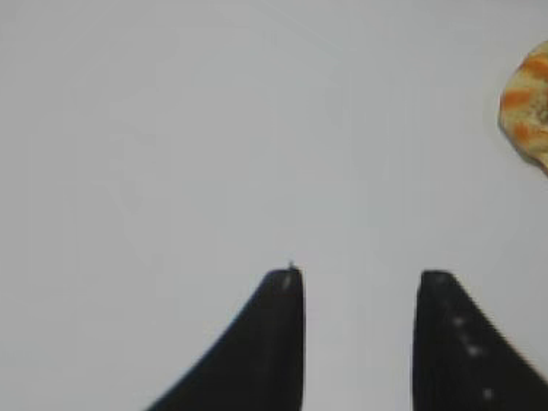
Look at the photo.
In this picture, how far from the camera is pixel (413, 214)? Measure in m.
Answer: 0.366 m
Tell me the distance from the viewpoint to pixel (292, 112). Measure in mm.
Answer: 407 mm
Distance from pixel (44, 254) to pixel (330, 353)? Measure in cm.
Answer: 14.6 cm
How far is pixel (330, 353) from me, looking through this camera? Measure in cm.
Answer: 33.1 cm
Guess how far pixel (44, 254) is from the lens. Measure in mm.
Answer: 365 mm
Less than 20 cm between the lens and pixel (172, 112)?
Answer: no
